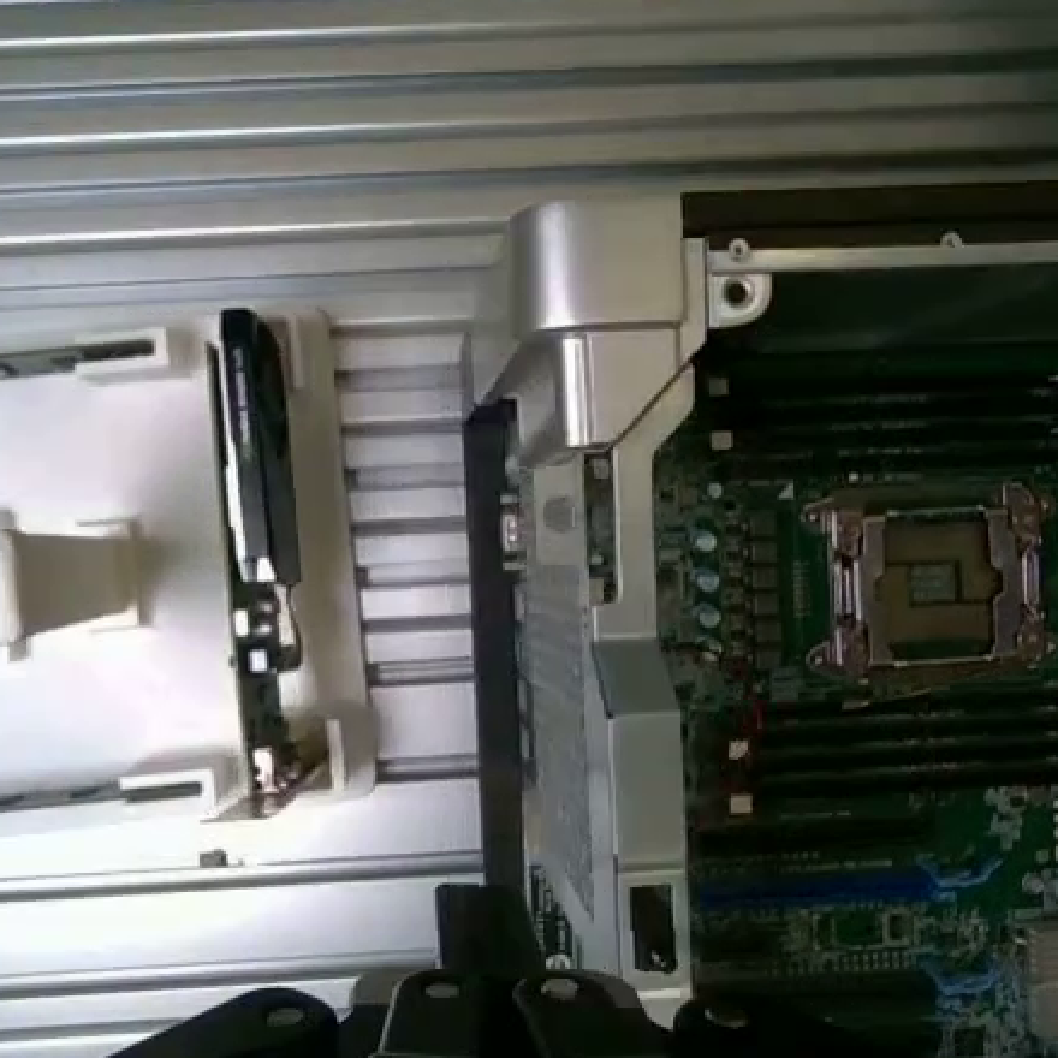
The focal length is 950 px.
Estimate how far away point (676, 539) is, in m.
0.368
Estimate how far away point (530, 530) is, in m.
0.306
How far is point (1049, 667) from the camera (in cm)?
37.1
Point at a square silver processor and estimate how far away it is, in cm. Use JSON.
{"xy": [931, 583], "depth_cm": 36.8}
